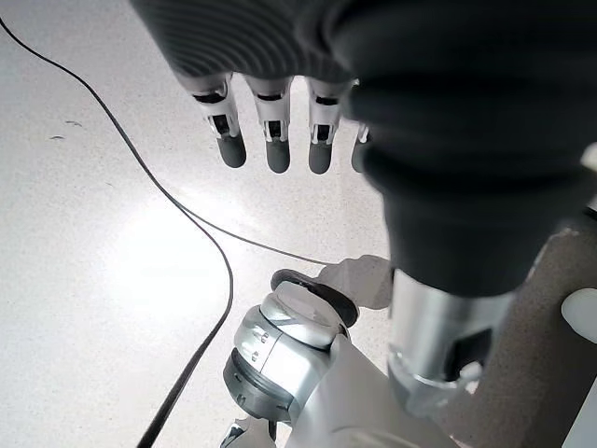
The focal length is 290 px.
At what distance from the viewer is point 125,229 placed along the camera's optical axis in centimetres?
64.8

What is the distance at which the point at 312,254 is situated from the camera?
2.035 feet

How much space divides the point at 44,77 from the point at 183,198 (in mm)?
441

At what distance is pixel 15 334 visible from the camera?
0.67m

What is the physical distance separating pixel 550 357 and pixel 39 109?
124.7 centimetres

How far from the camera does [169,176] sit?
64.1 cm

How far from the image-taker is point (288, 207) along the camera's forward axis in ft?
2.04

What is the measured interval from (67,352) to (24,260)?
237 mm

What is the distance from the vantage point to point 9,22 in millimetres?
674

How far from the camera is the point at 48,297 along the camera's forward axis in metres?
0.67

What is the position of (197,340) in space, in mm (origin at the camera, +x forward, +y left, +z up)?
(628, 211, -204)

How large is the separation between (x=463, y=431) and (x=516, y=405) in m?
0.12

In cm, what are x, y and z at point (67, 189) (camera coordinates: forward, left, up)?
(66.3, 52.0, 13.5)

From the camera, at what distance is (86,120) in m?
0.66
